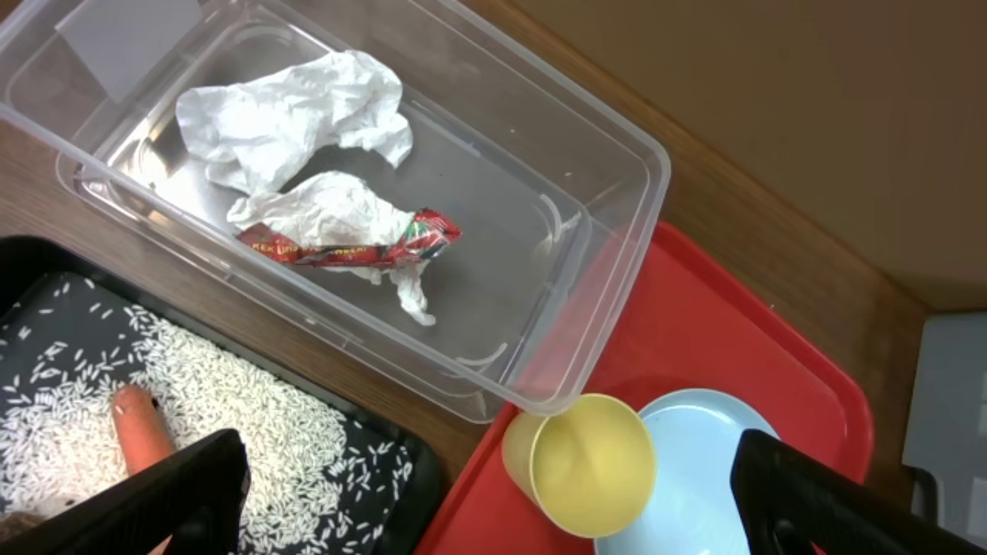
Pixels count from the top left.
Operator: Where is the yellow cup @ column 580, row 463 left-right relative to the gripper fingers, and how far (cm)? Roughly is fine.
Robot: 6 centimetres to the right.
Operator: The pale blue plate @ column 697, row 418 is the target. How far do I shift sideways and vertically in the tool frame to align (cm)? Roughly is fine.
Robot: 16 centimetres to the right, 20 centimetres down.
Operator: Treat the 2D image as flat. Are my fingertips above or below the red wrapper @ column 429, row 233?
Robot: Below.
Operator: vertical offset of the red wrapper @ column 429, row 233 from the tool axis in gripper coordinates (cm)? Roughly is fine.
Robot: 4 centimetres down.
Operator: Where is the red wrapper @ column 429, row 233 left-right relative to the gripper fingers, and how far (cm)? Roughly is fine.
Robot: 4 centimetres to the left.
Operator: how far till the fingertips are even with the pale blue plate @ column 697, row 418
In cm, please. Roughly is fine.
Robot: About 24 centimetres.
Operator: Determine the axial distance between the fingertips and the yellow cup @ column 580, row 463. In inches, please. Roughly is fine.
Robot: About 7 inches.
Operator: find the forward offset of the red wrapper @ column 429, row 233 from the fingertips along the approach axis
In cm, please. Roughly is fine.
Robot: About 21 centimetres.
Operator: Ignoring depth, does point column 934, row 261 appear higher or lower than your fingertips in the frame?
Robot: Higher.
